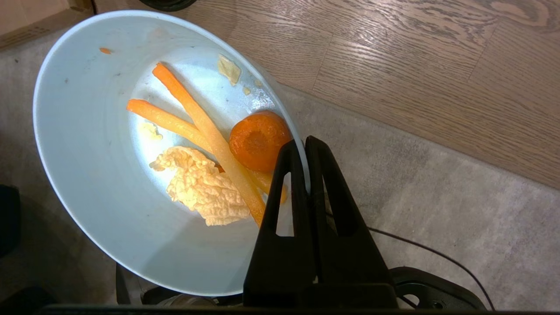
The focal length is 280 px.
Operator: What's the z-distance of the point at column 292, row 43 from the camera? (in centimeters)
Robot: Approximately 64.9 cm.
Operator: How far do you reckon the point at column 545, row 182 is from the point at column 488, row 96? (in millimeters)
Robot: Roughly 241 mm.
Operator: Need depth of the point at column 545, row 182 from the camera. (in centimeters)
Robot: I'd say 63.1 cm.
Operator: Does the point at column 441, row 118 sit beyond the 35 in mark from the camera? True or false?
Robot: False
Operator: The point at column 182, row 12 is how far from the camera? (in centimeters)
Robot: The point at column 182, row 12 sits about 67.7 cm away.
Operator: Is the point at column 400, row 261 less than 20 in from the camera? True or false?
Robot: False
